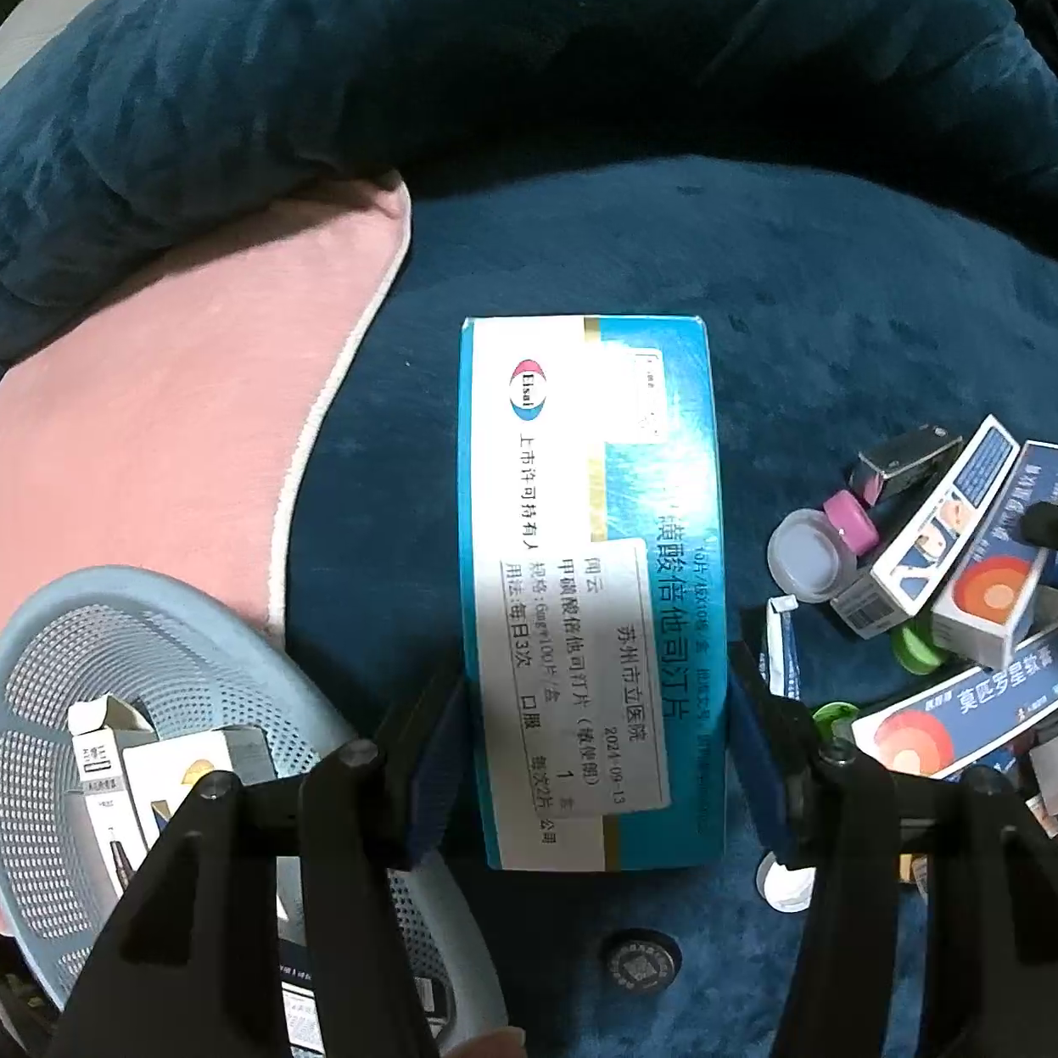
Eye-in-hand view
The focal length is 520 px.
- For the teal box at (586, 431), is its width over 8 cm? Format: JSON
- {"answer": false}
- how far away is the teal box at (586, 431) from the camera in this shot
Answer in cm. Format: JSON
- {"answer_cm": 9.8}
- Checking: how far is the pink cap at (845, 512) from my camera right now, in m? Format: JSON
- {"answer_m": 0.209}
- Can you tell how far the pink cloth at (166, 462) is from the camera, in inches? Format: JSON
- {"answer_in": 8.4}
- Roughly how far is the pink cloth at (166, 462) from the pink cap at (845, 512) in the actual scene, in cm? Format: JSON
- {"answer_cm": 34.9}
